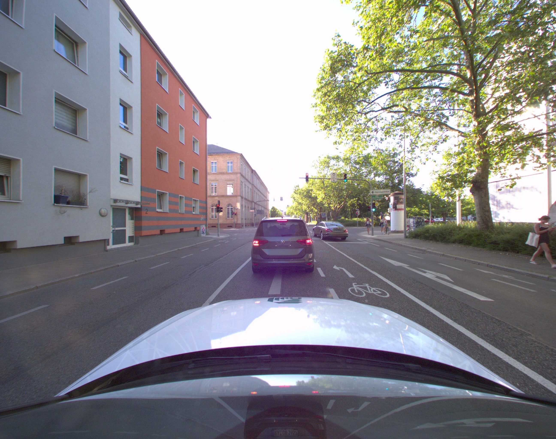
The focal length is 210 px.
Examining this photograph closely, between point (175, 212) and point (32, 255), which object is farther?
point (175, 212)

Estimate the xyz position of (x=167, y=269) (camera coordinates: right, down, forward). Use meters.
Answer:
(-3.70, 1.65, 6.74)

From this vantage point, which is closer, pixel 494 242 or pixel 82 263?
pixel 82 263

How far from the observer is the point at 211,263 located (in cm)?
759

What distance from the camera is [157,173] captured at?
13.4 meters

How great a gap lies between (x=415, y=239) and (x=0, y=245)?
19.7m

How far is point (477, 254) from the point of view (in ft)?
28.4

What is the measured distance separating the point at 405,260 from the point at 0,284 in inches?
462

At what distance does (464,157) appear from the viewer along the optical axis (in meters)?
9.68

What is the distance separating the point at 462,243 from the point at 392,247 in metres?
3.30

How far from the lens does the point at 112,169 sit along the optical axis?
10.0 metres

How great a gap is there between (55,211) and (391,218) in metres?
24.2

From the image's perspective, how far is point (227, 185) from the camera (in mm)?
38616

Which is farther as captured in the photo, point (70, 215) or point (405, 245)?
point (405, 245)

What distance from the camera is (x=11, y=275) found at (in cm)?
578

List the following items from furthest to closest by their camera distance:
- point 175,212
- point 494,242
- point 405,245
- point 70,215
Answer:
1. point 175,212
2. point 405,245
3. point 494,242
4. point 70,215

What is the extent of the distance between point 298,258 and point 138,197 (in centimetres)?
1080

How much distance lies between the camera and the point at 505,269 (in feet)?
21.8

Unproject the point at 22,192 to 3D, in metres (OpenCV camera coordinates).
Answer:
(-8.27, -0.80, 6.62)

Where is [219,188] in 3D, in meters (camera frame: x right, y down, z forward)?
(-11.44, -5.35, 38.37)

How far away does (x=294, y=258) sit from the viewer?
5.36m

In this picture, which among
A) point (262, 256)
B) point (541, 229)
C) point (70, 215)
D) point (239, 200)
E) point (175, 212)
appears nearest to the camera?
point (262, 256)

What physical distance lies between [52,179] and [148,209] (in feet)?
16.9
